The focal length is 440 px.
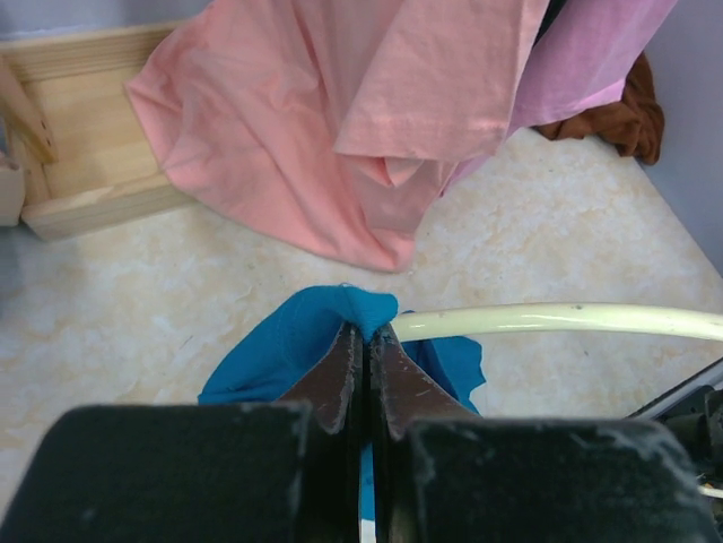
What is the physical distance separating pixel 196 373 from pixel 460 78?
1.229ft

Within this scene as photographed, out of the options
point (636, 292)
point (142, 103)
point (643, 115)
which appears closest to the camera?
point (142, 103)

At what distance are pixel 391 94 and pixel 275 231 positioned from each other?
0.284 meters

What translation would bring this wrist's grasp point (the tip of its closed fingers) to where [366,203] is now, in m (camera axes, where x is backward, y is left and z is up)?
(-0.326, 0.002, 0.093)

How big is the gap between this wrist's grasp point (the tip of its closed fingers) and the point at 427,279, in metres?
0.409

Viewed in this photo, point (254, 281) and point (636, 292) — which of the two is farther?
point (636, 292)

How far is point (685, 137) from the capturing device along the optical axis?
69.8cm

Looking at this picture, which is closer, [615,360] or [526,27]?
[526,27]

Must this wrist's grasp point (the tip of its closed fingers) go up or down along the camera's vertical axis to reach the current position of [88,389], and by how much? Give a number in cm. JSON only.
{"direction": "down", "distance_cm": 9.6}

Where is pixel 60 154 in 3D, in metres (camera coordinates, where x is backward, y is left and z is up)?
(-0.511, 0.360, 0.138)

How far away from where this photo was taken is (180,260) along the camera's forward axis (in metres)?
0.497

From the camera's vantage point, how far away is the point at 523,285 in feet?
1.892

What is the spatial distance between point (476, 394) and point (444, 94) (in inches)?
13.86

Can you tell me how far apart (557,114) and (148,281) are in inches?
17.87

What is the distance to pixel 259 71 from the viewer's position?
1.742 ft

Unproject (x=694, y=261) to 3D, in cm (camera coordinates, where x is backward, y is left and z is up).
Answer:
(-65.4, -49.0, 1.6)

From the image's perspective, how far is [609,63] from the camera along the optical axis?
37.6cm

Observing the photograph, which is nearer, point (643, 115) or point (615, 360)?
point (615, 360)

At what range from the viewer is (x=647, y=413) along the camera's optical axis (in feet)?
1.772

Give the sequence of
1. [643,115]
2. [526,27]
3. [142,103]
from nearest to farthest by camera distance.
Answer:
[526,27] → [142,103] → [643,115]

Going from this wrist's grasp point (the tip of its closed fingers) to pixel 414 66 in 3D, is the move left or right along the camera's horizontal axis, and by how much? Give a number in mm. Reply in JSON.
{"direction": "right", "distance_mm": 27}

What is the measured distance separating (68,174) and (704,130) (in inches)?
34.88

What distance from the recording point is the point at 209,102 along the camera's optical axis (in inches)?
21.40

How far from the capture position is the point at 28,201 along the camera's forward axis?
43.5 centimetres

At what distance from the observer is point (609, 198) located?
66.9 cm

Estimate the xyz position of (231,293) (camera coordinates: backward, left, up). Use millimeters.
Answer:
(-494, 153, -24)

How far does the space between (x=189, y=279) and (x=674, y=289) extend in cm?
65.5
